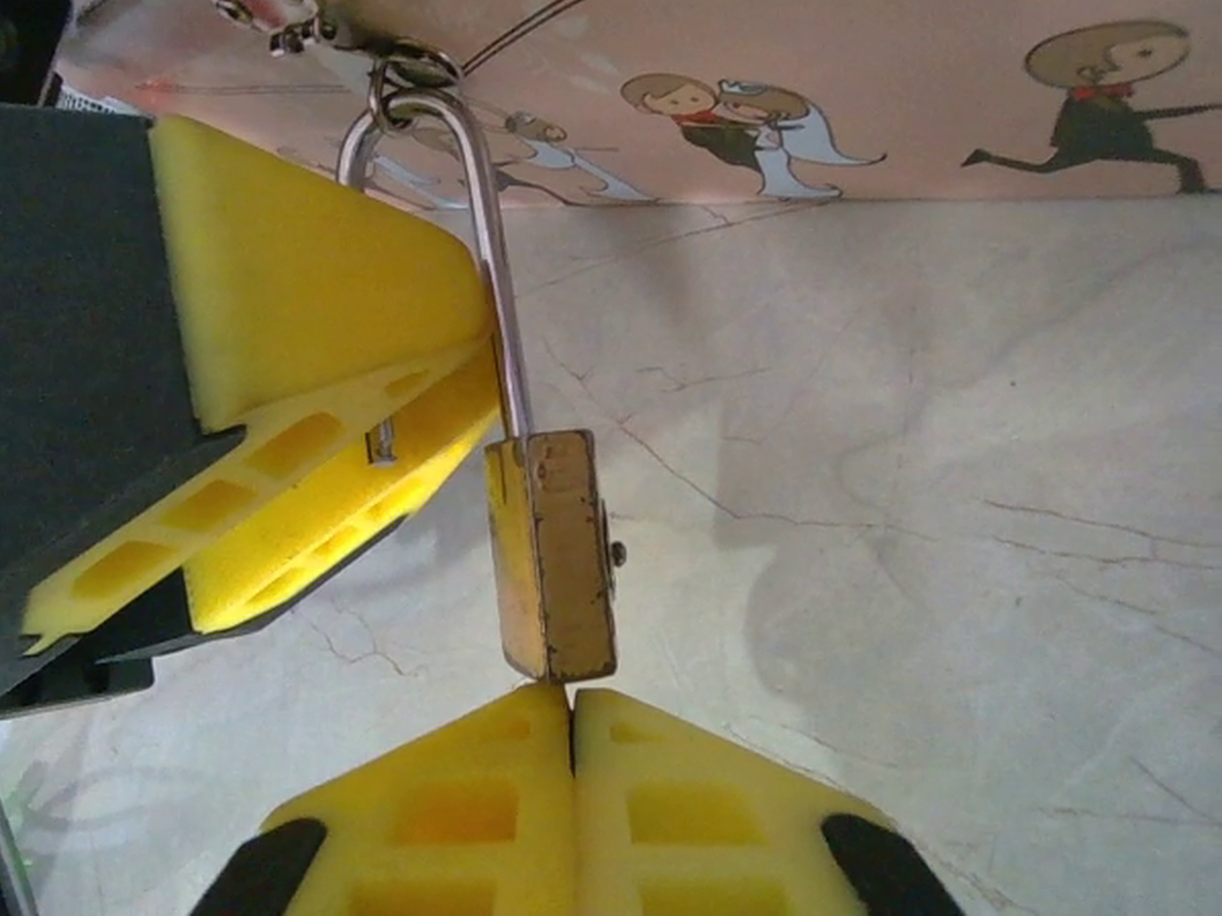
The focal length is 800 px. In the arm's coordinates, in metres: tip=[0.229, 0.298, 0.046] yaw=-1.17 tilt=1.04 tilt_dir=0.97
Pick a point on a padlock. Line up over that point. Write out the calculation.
Padlock: pixel (553, 549)
Going straight down, the gripper lands at: (738, 728)
Error right in the picture ≈ 0.010 m (as if seen from straight overhead; perspective puts the point's pixel left of the landing spot)
Error up in the picture ≈ 0.018 m
Picture right, in the arm's axes = (cos(yaw), sin(yaw)) = (cos(-1.17), sin(-1.17)) = (0.390, -0.921)
Picture up, in the arm's axes = (-sin(yaw), cos(yaw)) = (0.921, 0.390)
Move = error right × picture right + error up × picture up = 0.010 × (0.390, -0.921) + 0.018 × (0.921, 0.390) = (0.020, -0.002) m
Target = tip + move = (0.229, 0.298) + (0.020, -0.002) = (0.249, 0.296) m
Length of the move = √(0.020² + (-0.002)²) = 0.02010 m
Lined up already (within 0.02 m)? 0.02010 ≥ 0.02, so no
